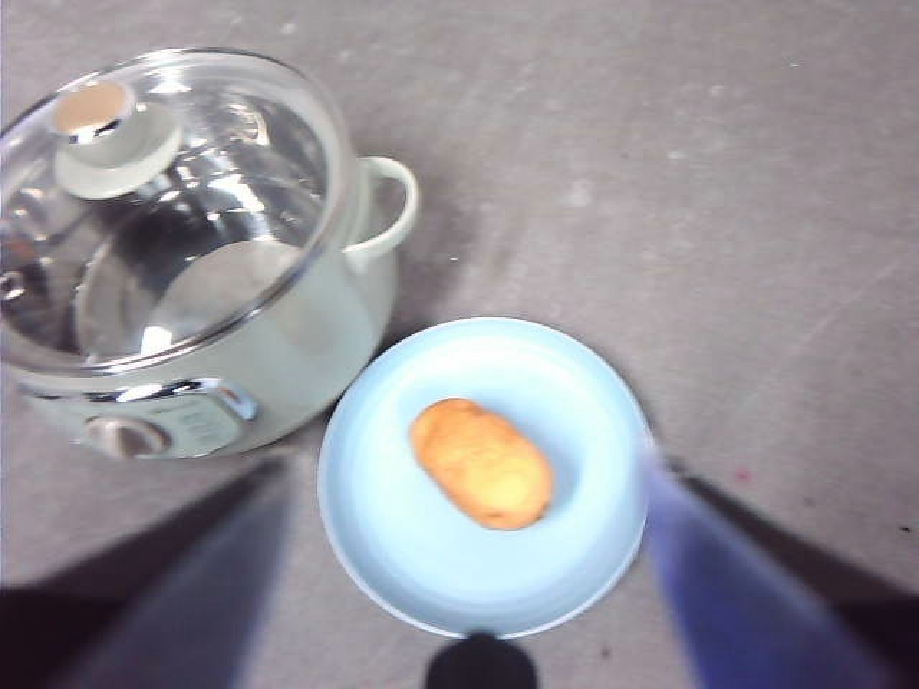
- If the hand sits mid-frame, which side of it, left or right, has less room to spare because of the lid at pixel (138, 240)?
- left
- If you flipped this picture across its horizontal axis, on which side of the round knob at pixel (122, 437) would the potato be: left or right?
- right
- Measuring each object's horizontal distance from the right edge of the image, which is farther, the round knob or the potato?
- the round knob
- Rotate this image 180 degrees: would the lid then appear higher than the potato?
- no
